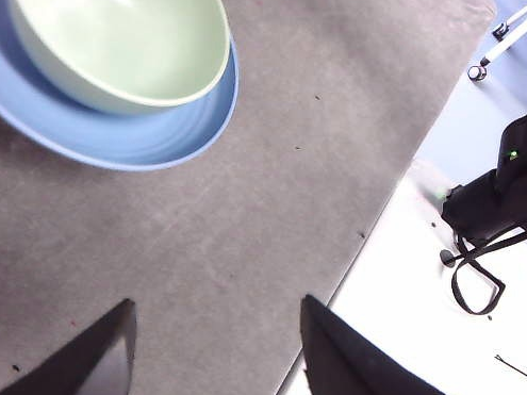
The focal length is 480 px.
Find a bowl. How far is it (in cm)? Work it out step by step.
Position in the image: (118, 19)
Endpoints: (14, 27), (228, 27)
Size in pixels = 228 - 14 = 214 px
Physical size ≈ 15.3 cm
Depth = focal length · physical size / size in pixels = 480 · 15.3 / 214 = 34.3 cm
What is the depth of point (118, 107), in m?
0.32
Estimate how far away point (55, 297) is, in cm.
33.0
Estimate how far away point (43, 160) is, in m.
0.37
